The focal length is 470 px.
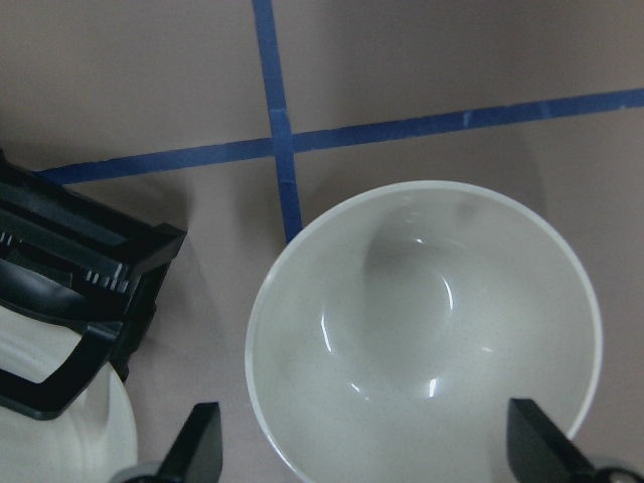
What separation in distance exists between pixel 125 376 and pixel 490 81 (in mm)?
257

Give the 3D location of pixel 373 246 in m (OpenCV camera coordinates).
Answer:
(0.027, 0.001, 0.259)

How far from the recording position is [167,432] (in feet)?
0.902

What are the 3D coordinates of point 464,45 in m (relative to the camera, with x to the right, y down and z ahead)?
(0.072, -0.103, 0.242)

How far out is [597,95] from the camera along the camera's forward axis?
249 millimetres

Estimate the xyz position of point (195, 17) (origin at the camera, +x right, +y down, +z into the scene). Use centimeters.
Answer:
(-6.5, -11.4, 23.6)

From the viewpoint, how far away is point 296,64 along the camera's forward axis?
0.241 meters

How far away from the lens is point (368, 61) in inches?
9.52

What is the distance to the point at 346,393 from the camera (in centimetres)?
25.6

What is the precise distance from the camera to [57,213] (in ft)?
0.663

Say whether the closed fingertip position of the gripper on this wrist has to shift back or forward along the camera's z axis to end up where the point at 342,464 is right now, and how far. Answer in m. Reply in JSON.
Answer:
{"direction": "forward", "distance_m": 0.067}

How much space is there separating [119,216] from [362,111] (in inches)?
5.36

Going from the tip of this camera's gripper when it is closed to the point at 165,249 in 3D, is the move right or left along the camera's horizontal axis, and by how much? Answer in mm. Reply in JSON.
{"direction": "left", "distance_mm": 89}

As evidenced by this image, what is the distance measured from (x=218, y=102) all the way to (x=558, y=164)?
186 millimetres

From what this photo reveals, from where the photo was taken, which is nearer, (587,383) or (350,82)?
(587,383)

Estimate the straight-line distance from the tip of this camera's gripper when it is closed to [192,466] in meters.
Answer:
0.063

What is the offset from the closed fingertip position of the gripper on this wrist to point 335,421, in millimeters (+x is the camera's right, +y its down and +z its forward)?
(-7, 35, 83)

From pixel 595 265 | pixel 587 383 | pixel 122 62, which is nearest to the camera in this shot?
pixel 587 383

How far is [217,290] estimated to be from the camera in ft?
0.857

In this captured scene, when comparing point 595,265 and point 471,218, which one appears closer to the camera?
point 471,218

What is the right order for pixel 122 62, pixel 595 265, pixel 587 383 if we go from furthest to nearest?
pixel 595 265 → pixel 122 62 → pixel 587 383

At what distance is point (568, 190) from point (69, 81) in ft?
0.891

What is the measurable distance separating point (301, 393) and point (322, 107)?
0.149 metres

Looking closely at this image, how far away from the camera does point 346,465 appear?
0.745 feet

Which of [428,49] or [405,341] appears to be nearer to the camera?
[428,49]

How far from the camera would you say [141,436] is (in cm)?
27.5

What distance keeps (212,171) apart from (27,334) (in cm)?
12.6
